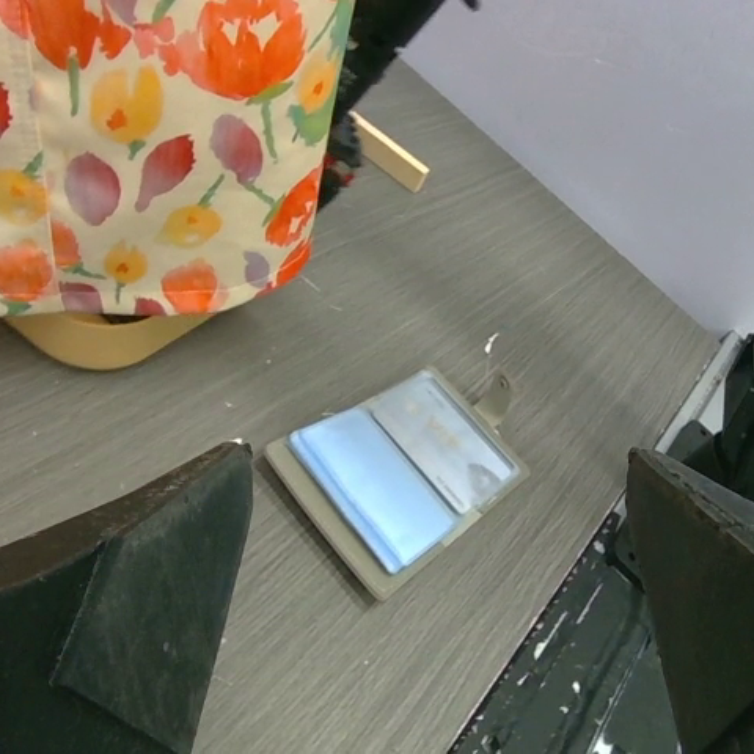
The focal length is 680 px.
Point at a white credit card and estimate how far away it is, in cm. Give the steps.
Position in the image: (451, 451)
Opposite edges: (397, 387), (491, 496)
Apparent size = √((491 − 397)² + (496 − 387)²) = 144 px
True size ≈ 9.4 cm
Depth = focal length × true size / apparent size = 680 × 9.4 / 144 = 44.4 cm
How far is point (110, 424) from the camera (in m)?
0.35
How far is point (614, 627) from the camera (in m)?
0.42
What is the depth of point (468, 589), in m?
0.39
